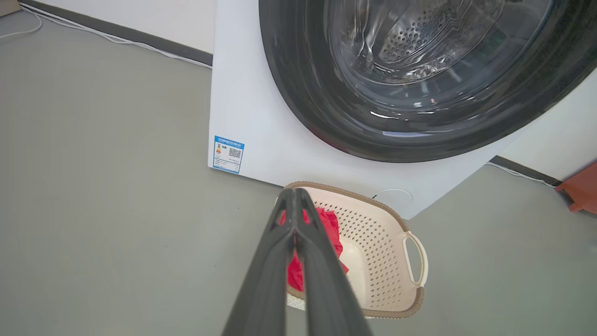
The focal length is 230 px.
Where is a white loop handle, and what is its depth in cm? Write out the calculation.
Location: (419, 283)
Endpoints: (409, 231), (423, 285)
Size in the image = √((423 − 409)² + (285 − 231)²) = 56 px
Actual size ≈ 10.5 cm
Depth = focal length × actual size / size in the image = 230 × 10.5 / 56 = 43.1 cm
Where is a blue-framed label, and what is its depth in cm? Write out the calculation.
Location: (229, 150)
Endpoints: (213, 151), (241, 158)
Size in the image = √((241 − 213)² + (158 − 151)²) = 29 px
Actual size ≈ 6.9 cm
Depth = focal length × actual size / size in the image = 230 × 6.9 / 29 = 54.7 cm
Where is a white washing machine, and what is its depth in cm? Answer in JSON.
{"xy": [376, 92], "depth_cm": 42.7}
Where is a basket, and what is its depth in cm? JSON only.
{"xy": [376, 234], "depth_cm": 54.3}
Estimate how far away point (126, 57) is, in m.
0.81
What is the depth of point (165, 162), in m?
0.58
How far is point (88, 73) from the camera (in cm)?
70.2
